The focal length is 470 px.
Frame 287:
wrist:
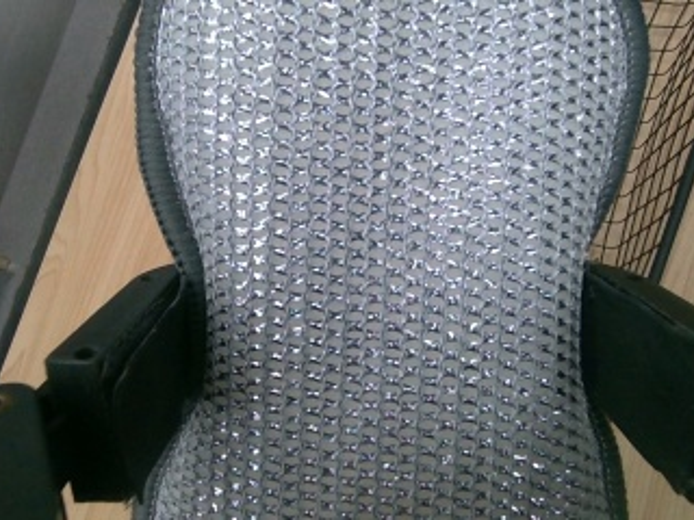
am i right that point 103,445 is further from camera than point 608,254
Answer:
no
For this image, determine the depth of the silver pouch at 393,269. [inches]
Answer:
3.1
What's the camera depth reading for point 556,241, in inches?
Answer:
3.2
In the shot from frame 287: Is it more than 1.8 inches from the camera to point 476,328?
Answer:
yes
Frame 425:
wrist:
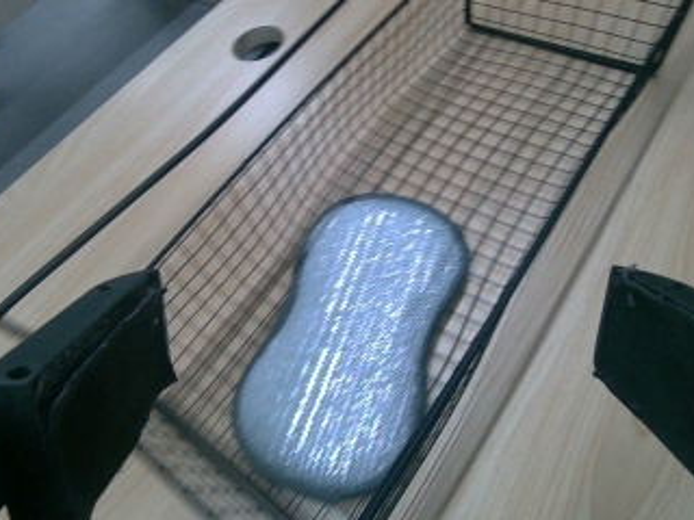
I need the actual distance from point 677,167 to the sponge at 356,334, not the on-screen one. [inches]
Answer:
8.6
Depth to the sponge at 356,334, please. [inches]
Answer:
9.8
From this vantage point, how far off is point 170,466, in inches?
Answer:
9.8
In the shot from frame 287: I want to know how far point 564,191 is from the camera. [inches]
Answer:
3.2
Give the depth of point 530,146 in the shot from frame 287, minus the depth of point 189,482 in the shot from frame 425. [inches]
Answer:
-6.4
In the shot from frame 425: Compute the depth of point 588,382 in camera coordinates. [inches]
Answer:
9.2
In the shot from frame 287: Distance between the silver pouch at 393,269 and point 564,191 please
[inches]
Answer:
1.3
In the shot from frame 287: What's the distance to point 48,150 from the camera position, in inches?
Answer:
48.8
